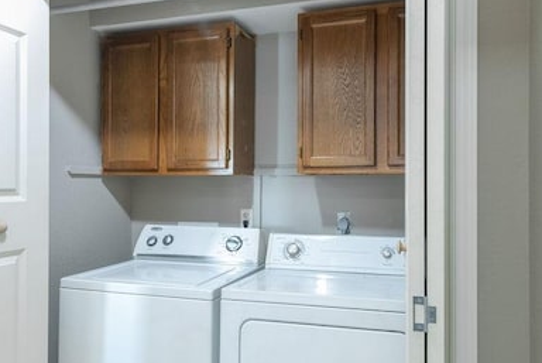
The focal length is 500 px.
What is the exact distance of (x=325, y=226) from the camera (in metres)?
2.73

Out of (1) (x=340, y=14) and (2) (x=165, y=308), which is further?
(1) (x=340, y=14)

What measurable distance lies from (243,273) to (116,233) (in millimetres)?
939

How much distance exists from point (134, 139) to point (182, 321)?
116 centimetres

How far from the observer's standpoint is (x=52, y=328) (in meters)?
2.40

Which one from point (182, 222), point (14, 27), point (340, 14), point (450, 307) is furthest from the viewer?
point (182, 222)

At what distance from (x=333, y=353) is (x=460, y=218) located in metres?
0.76

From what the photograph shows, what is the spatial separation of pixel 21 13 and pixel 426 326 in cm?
174

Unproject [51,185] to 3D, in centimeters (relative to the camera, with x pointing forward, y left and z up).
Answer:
(237, 105, -2)

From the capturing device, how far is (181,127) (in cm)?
267

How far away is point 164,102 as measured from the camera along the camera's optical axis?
271cm

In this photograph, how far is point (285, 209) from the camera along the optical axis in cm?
281

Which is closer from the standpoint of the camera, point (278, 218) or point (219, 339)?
point (219, 339)

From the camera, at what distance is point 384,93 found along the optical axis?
2.36 metres

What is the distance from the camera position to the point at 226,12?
8.06 feet

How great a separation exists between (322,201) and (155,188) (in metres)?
1.04

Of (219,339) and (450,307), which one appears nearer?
(450,307)

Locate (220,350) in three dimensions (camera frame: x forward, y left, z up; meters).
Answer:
(2.00, 0.20, -0.68)

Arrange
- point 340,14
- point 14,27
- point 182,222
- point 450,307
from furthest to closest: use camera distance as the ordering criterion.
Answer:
point 182,222
point 340,14
point 14,27
point 450,307

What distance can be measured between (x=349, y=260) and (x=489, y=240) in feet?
3.56

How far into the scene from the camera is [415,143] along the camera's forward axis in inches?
45.6

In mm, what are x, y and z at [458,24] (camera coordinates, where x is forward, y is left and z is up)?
(1376, -518, 434)

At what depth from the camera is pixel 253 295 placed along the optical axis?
197 cm
